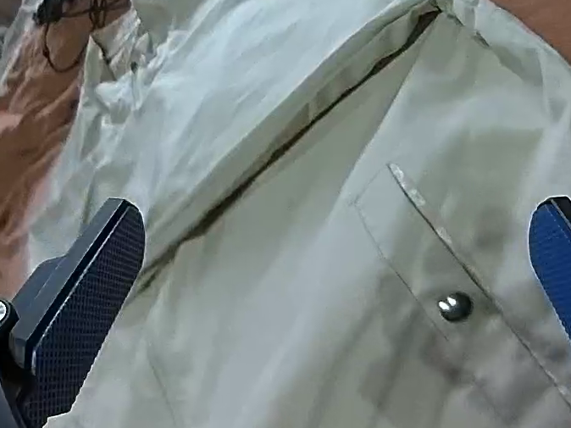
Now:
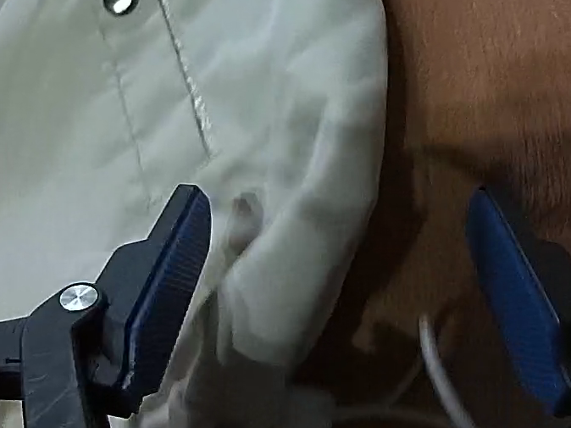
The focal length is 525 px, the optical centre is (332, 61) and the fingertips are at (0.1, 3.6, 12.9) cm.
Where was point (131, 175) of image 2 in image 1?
out of view
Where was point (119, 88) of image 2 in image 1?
[476, 384]
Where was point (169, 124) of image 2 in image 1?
[539, 408]
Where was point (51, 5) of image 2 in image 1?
[380, 317]
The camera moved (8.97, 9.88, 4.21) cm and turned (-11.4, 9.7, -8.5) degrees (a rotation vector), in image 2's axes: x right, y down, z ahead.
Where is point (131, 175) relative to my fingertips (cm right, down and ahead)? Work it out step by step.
Same point in image 1: out of view, so can't triangulate
Estimated depth ≈ 16.1 cm
Right of the camera ≈ -6.6 cm
Down from the camera ≈ 3.8 cm
From the fingertips = (right, down, depth) − fingertips = (-6.6, 3.8, 16.1) − (0.1, 3.6, 12.9) = (-6.7, 0.2, 3.2) cm
If I closed now, would that point be between the fingertips? no
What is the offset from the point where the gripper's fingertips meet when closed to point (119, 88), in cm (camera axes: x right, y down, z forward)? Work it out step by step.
Same point in image 1: (476, 384)
Lens distortion: too large to triangulate
Estimated depth ≈ 18.3 cm
Right of the camera ≈ -7.9 cm
Down from the camera ≈ 1.0 cm
From the fingertips = (right, down, depth) − fingertips = (-7.9, 1.0, 18.3) − (0.1, 3.6, 12.9) = (-8.0, -2.6, 5.4) cm
If I closed now, would that point be between the fingertips? no
